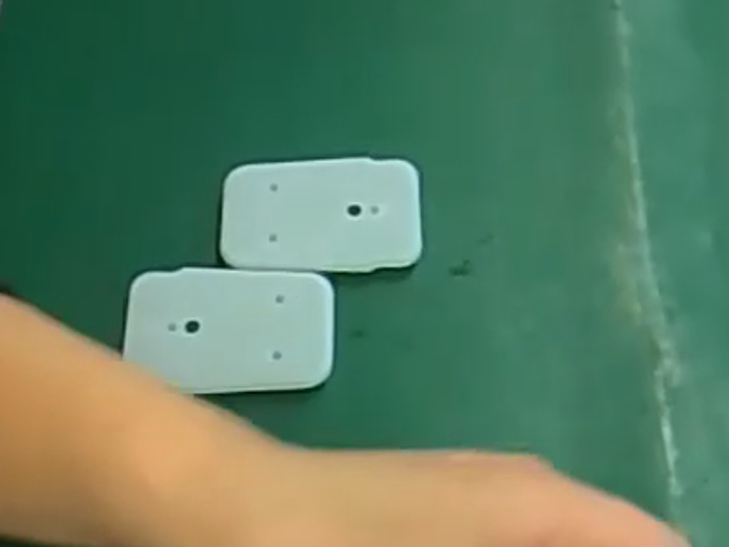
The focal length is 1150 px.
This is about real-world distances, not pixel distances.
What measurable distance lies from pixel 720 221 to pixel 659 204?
21 millimetres

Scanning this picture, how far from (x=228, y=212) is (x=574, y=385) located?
0.429 ft

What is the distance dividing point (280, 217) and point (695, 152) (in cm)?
14.8

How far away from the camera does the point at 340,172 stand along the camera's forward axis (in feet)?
1.331

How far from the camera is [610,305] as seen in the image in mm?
386

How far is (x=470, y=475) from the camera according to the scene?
269 mm

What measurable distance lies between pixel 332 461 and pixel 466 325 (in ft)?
0.405

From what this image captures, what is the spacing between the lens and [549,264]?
398 mm

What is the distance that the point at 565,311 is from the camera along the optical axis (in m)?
0.385

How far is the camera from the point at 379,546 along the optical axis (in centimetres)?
25.1

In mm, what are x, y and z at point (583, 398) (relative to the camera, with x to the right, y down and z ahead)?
(69, 39, 370)

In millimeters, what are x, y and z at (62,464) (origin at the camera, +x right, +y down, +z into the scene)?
(-72, 45, 272)

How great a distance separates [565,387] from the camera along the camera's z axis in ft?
1.222

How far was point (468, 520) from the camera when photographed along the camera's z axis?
258mm

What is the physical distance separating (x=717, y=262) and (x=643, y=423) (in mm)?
64

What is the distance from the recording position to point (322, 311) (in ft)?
1.275

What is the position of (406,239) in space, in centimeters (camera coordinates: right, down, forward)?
(1.4, -1.2, 39.7)
